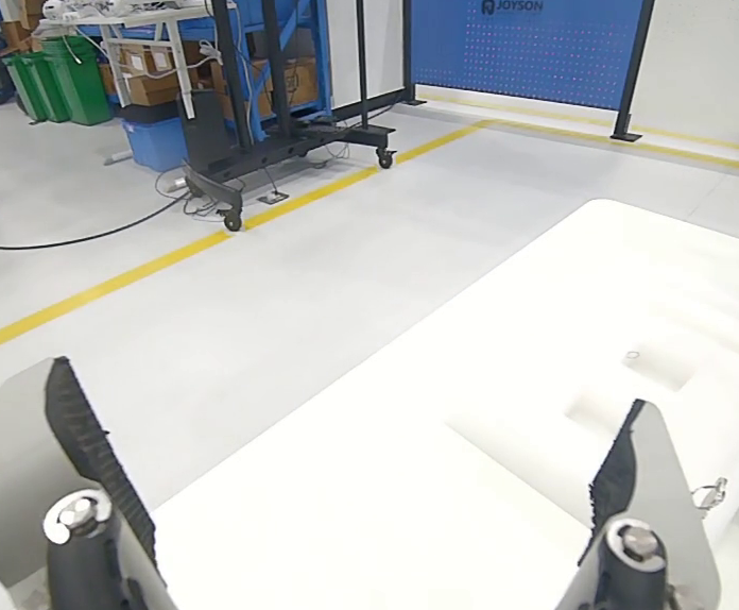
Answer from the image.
Query: If I'm looking through this camera, how far away is the spot at 556,331, in feet? Answer in a sentence.
Result: The z-distance from the camera to the spot at 556,331 is 1.7 feet.
Query: If I'm looking through this camera, how far away is the spot at 359,148, in feet? Answer in a sentence.
Result: The z-distance from the camera to the spot at 359,148 is 10.0 feet.
Query: If I'm looking through this camera, how far away is the spot at 481,169, in feet? Answer in a sentence.
Result: The z-distance from the camera to the spot at 481,169 is 8.8 feet.
Query: If I'm looking through this camera, how far away is the spot at 268,490, in feet? Answer in a sentence.
Result: The z-distance from the camera to the spot at 268,490 is 1.2 feet.
Query: If I'm looking through this camera, how far away is the spot at 560,204, in feet? Answer in a sentence.
Result: The z-distance from the camera to the spot at 560,204 is 7.5 feet.
